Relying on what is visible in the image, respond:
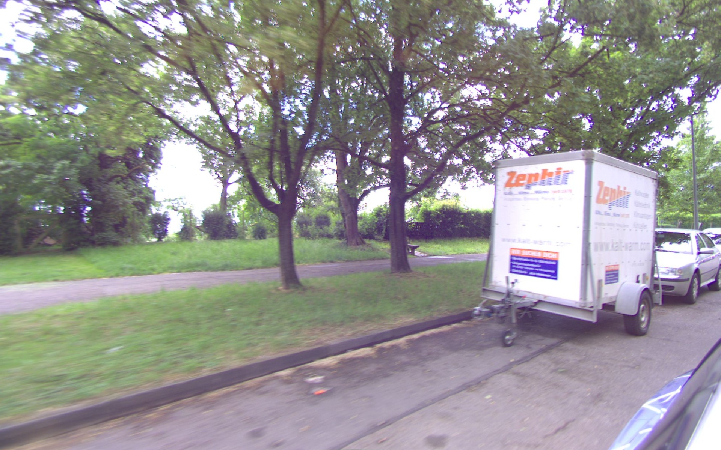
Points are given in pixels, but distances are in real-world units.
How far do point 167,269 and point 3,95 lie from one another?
6.11m

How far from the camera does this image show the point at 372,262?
14.0 meters

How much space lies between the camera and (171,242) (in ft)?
57.0

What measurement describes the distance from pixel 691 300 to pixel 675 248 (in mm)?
1133

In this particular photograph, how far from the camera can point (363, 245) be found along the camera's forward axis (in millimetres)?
17818

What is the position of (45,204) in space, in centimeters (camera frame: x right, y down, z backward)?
(-1512, -78, -1818)

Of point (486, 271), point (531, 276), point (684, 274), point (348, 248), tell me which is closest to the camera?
point (531, 276)

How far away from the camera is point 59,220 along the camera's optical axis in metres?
16.6

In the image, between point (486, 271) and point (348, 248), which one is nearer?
point (486, 271)

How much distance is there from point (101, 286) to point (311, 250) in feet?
28.6

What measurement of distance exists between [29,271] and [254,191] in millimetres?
8301

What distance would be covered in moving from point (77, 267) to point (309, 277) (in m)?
7.78

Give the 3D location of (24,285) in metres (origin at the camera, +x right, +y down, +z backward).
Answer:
(-7.53, 1.43, -8.47)

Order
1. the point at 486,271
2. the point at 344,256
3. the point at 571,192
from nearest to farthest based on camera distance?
the point at 571,192 → the point at 486,271 → the point at 344,256

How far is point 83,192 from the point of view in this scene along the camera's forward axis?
16.3 meters

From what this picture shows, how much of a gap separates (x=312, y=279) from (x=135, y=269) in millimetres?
5843

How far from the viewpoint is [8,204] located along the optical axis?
56.8 feet

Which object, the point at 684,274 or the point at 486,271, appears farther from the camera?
the point at 684,274

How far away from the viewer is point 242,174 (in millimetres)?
6265

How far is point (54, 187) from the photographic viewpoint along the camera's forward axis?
14.0m

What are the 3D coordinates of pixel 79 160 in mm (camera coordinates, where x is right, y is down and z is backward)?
(-10857, -2281, -14674)

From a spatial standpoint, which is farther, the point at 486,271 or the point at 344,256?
the point at 344,256

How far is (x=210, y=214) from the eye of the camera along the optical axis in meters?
20.0
